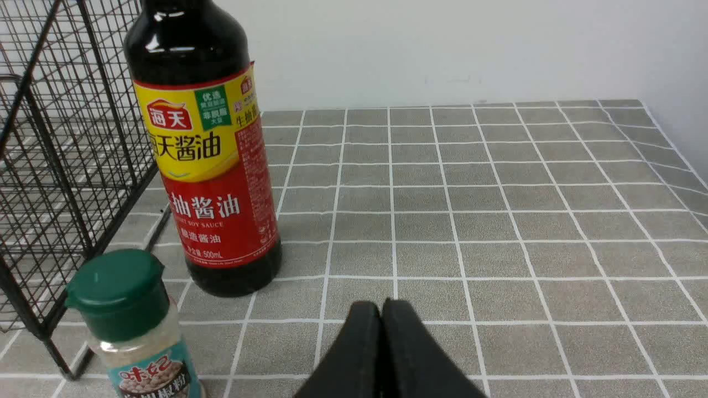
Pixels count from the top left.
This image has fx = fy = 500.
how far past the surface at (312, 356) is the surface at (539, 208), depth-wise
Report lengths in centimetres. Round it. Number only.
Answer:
11
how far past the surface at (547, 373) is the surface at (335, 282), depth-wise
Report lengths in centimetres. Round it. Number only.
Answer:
6
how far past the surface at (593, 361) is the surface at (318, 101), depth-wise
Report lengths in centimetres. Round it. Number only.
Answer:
28
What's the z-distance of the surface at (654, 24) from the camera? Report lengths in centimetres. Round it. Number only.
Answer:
53
